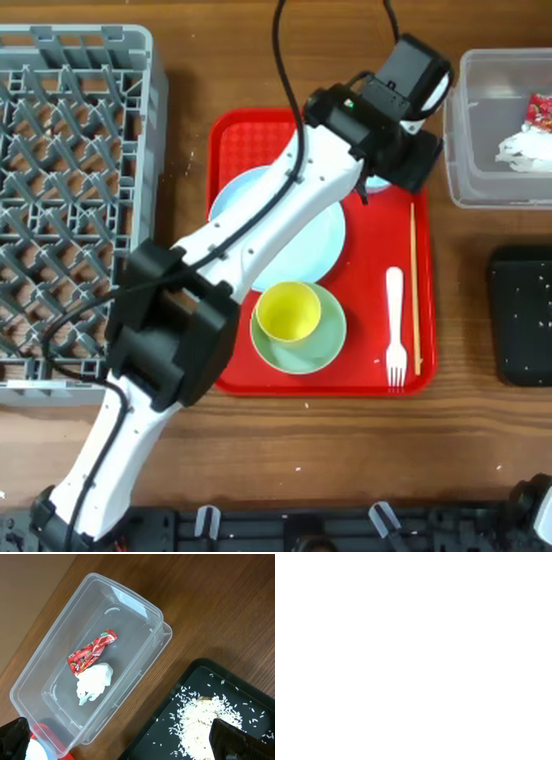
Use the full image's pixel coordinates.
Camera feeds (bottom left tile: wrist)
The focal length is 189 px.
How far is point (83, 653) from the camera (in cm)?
43.9
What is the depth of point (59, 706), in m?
0.46
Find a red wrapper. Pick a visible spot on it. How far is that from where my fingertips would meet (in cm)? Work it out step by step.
Where the fingertips would meet: pixel (119, 727), depth ≈ 9.5 cm
Red wrapper: pixel (91, 652), depth ≈ 43.1 cm
Ahead = object depth − fingertip depth = 43.1 − 9.5 = 33.6 cm
Right of the fingertips ≈ -6.4 cm
Down from the fingertips ≈ -4.7 cm
Total distance = √(ahead² + right² + down²) = √(33.6² + (-6.4)² + (-4.7)²) = 34.5 cm
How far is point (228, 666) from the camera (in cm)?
34.3
